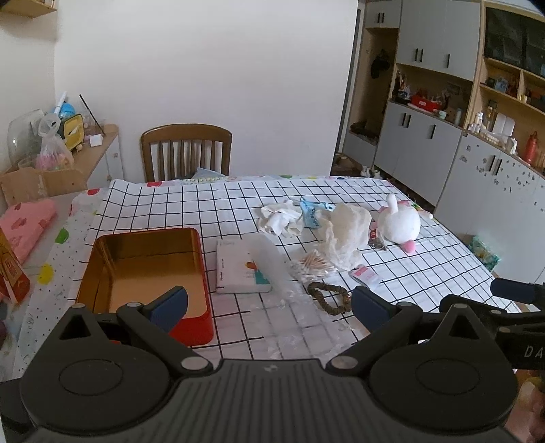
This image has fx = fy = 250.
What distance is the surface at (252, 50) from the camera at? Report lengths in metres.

1.041

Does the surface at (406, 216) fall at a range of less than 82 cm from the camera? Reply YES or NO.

YES

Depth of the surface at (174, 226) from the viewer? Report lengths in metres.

0.503

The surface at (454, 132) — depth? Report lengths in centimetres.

167.7

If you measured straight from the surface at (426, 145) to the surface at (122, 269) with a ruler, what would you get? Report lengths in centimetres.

250.7

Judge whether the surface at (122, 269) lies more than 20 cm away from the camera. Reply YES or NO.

YES

